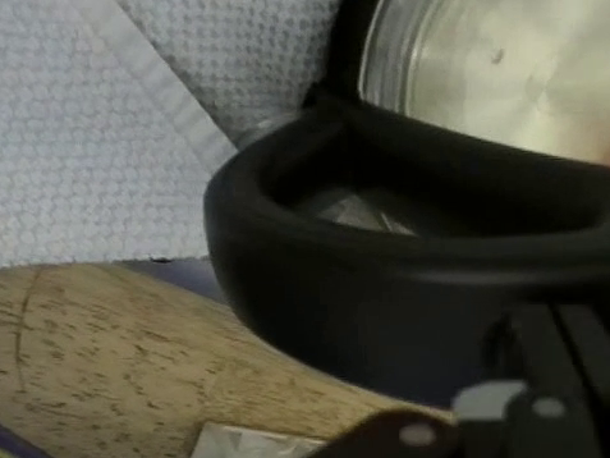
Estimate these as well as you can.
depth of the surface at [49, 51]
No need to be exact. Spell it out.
Twenty-six centimetres.
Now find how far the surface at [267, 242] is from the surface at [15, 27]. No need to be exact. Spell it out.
Eleven centimetres.
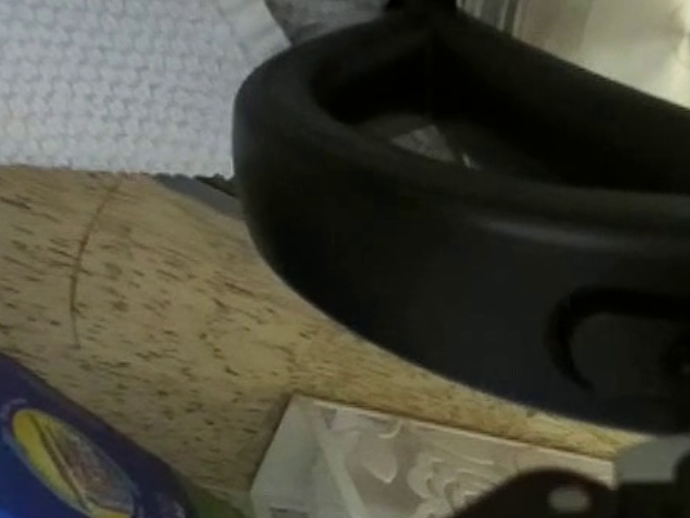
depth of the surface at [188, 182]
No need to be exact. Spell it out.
Thirty-one centimetres.
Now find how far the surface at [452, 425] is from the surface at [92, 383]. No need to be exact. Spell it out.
Twelve centimetres.
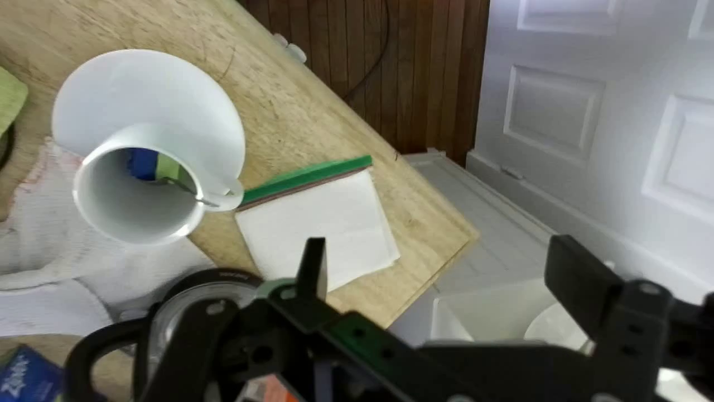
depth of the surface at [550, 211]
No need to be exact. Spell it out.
One hundred seventeen centimetres.
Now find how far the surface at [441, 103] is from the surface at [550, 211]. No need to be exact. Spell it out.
Fifty-three centimetres.
